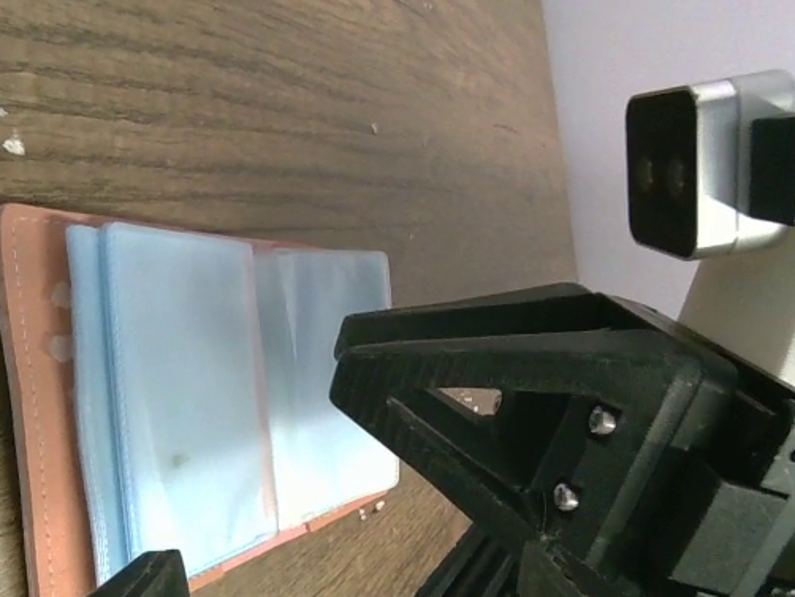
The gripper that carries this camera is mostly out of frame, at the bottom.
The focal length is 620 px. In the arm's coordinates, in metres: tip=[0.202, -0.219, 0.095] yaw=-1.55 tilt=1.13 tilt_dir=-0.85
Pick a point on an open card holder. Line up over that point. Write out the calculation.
Open card holder: pixel (184, 433)
Where the gripper would land: (39, 552)
Offset right in the image ≈ 0.038 m
Offset up in the image ≈ 0.029 m
Image right, in the arm's axes = (cos(yaw), sin(yaw)) = (cos(-1.55), sin(-1.55)) = (0.021, -1.000)
Image up, in the arm's axes = (-sin(yaw), cos(yaw)) = (1.000, 0.021)
Move = offset right × image right + offset up × image up = 0.038 × (0.021, -1.000) + 0.029 × (1.000, 0.021) = (0.030, -0.037) m
New position = tip + move = (0.202, -0.219) + (0.030, -0.037) = (0.232, -0.256) m
Distance to move = √(0.030² + (-0.037)²) = 0.048 m
Already lined up (within 0.02 m)? 0.048 ≥ 0.02, so no
